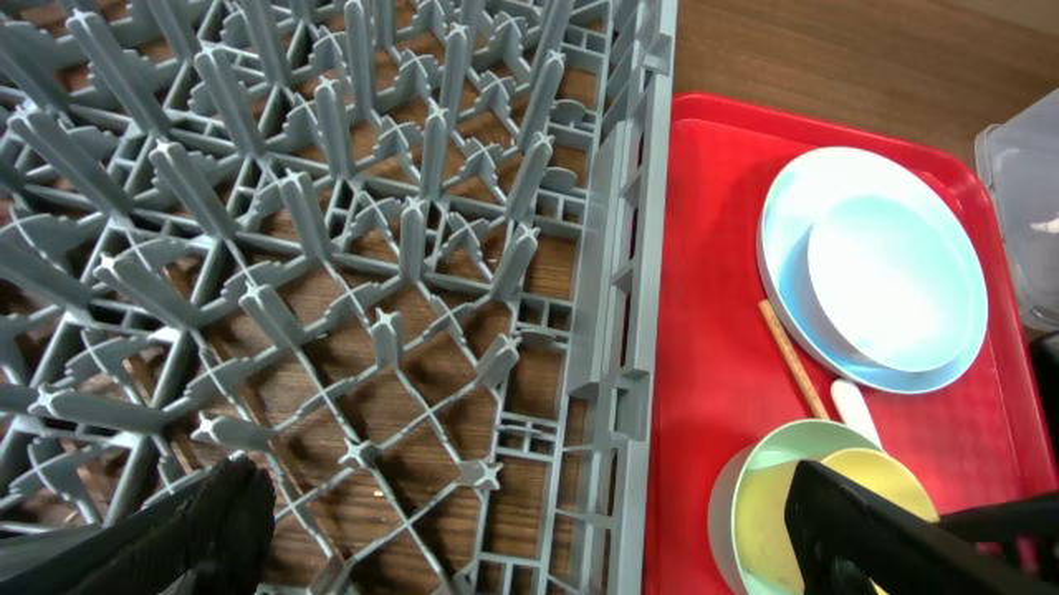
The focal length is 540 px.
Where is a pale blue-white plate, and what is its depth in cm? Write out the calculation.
Location: (786, 248)
Endpoints: (776, 176), (967, 368)
Span in the image = sqrt((967 - 776)**2 + (368 - 176)**2) = 271 px
Real span ~ 18.4 cm
Depth = focal length * real span / span in the image = 540 * 18.4 / 271 = 36.7 cm
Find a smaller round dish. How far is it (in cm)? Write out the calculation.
Location: (896, 271)
Endpoints: (776, 176), (967, 368)
Span in the image = sqrt((967 - 776)**2 + (368 - 176)**2) = 271 px
Real span ~ 18.4 cm
Depth = focal length * real span / span in the image = 540 * 18.4 / 271 = 36.7 cm
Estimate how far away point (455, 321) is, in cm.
29.0
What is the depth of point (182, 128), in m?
0.308
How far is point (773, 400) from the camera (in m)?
0.346
